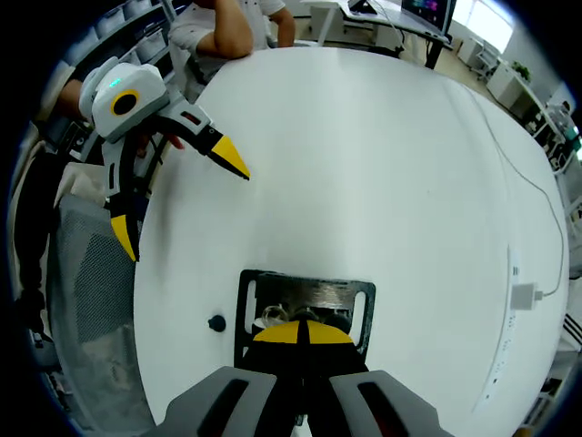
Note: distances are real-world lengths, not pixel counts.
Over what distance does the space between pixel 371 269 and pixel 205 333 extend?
0.196 meters

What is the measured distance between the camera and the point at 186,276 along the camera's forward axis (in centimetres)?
19.5

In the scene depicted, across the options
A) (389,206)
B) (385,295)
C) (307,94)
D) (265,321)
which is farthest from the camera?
(307,94)

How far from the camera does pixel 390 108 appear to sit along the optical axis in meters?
0.236

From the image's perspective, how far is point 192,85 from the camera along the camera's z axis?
58.2 centimetres

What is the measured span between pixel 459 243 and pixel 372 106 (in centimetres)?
23.2

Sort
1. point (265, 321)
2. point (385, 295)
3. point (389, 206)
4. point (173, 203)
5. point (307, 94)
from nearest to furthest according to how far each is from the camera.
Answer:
point (265, 321)
point (385, 295)
point (389, 206)
point (173, 203)
point (307, 94)

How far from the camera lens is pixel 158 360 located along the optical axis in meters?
0.167

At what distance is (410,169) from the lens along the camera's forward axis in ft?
0.680

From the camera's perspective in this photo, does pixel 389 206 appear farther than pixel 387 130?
No

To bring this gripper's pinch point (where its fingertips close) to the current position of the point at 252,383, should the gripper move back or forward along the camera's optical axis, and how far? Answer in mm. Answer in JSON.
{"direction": "back", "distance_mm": 78}

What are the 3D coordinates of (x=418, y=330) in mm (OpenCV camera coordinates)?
(130, 109, 162)

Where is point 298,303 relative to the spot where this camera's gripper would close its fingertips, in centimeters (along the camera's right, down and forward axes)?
(-0.5, -0.7, 1.3)

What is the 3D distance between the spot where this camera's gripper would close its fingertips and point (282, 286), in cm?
3.2

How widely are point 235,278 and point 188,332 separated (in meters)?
0.096

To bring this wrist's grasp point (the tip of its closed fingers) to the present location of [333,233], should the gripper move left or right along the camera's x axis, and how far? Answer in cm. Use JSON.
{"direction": "right", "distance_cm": 3.0}

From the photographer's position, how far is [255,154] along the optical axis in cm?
22.7

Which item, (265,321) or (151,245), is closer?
(265,321)

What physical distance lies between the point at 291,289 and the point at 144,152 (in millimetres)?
1621

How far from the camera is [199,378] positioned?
162mm

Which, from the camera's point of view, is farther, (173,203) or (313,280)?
(173,203)

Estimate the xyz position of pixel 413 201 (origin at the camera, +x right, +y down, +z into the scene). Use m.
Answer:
(0.133, -0.034, 0.197)

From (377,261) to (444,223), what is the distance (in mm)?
105

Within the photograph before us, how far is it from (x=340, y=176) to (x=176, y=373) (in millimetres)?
332

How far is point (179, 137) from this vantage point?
0.148 m

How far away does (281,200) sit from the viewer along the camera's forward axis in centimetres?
20.8

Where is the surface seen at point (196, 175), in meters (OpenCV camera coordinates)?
(-0.140, -0.075, 0.228)
